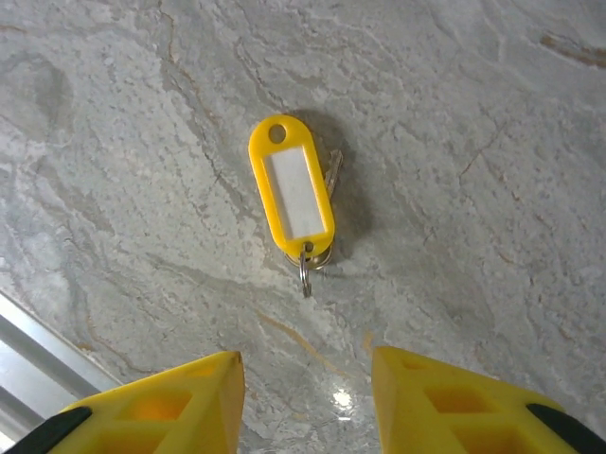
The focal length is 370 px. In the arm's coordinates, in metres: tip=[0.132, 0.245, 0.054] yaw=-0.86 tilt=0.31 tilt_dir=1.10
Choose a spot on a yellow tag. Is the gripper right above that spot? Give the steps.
Yellow tag: pixel (282, 151)
Spot straight below the gripper: (321, 307)
Gap right in the image ≈ -0.013 m
Gap up in the image ≈ 0.056 m
Image right, in the arm's axes = (cos(yaw), sin(yaw)) = (cos(-0.86), sin(-0.86)) = (0.652, -0.758)
Image up, in the arm's axes = (-sin(yaw), cos(yaw)) = (0.758, 0.652)
Move = gap right × image right + gap up × image up = -0.013 × (0.652, -0.758) + 0.056 × (0.758, 0.652) = (0.034, 0.046) m
Target = tip + move = (0.132, 0.245) + (0.034, 0.046) = (0.166, 0.291) m
Length of the move = √(0.034² + 0.046²) = 0.057 m
Lined up (within 0.02 m)? 0.057 ≥ 0.02, so no
